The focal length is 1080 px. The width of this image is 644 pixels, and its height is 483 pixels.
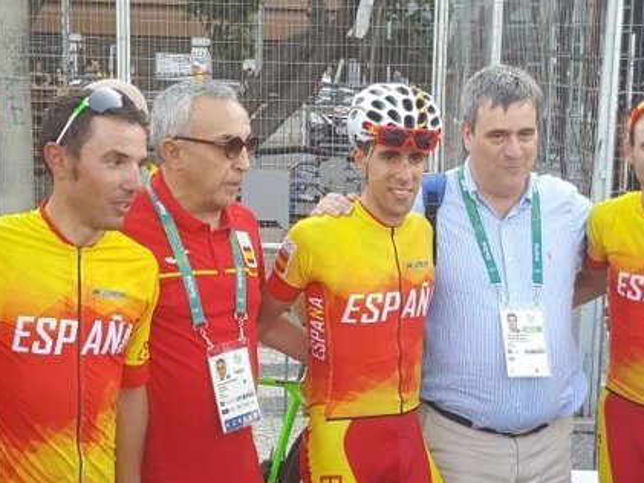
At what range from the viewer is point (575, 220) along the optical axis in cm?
413

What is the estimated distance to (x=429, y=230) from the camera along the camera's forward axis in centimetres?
396

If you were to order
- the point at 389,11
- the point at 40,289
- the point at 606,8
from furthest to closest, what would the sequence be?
the point at 389,11 → the point at 606,8 → the point at 40,289

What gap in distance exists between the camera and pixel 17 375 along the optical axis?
313 centimetres

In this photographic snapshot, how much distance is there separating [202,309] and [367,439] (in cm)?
74

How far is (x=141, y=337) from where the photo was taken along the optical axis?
3340 millimetres

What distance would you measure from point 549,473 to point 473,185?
1.10 metres

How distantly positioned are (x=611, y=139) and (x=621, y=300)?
235 cm

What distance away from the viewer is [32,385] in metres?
3.12

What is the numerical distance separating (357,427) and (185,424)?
601mm

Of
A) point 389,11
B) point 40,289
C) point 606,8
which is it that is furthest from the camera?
point 389,11

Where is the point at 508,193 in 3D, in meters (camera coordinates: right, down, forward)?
(0.69, -0.18, 3.96)

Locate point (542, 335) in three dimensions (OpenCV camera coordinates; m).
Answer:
(0.79, 0.34, 3.85)

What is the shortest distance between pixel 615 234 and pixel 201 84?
5.37 feet

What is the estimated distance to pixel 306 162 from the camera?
8.21 metres

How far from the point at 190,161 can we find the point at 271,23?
467cm

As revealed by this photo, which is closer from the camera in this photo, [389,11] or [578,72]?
[578,72]

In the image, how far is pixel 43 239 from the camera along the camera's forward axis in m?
3.18

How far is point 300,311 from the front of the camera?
13.6 ft

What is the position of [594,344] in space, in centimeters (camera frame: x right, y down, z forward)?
(171, 65, 670)

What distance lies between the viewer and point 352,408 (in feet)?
12.3

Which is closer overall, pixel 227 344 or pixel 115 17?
pixel 227 344

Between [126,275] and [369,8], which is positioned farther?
[369,8]
